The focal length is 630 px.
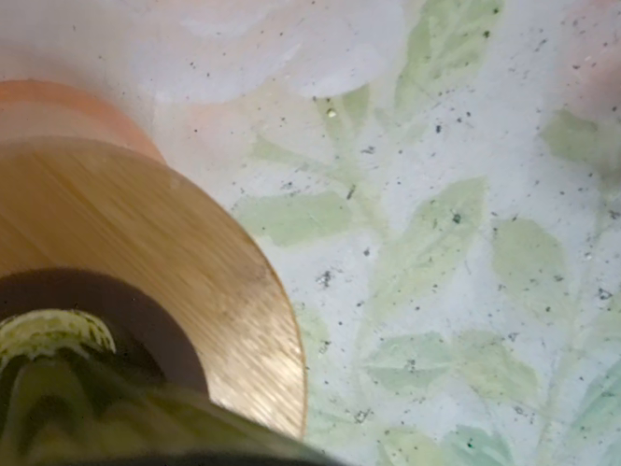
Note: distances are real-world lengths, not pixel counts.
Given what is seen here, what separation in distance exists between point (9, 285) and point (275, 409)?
0.187 feet

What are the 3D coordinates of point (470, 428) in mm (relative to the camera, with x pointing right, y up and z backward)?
(57, -71, -297)

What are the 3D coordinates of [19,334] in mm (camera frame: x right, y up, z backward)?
(-51, -18, -105)

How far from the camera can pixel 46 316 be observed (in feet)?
0.35

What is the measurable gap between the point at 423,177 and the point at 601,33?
77 mm

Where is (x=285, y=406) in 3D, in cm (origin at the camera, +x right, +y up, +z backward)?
(-0.6, -3.1, -13.1)

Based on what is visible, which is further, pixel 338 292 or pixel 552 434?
pixel 552 434

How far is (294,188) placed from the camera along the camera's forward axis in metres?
0.23

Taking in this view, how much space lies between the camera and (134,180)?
105 millimetres

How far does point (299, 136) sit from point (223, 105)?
0.03 meters

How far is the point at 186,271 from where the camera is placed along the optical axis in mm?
114

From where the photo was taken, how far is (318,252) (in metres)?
0.24

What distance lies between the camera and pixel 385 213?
0.25 meters

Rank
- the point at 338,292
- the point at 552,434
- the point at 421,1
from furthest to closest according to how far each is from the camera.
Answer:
the point at 552,434 > the point at 338,292 > the point at 421,1

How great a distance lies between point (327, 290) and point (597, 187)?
108mm

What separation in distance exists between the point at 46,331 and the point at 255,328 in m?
0.04

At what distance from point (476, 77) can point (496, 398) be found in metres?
0.12

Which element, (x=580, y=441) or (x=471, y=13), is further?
(x=580, y=441)

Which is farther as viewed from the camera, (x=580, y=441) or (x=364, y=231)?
(x=580, y=441)

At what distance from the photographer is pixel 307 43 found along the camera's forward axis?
21.7 cm

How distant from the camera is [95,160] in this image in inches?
3.97

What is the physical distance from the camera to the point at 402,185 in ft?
0.82

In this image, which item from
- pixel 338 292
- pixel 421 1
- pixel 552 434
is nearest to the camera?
pixel 421 1
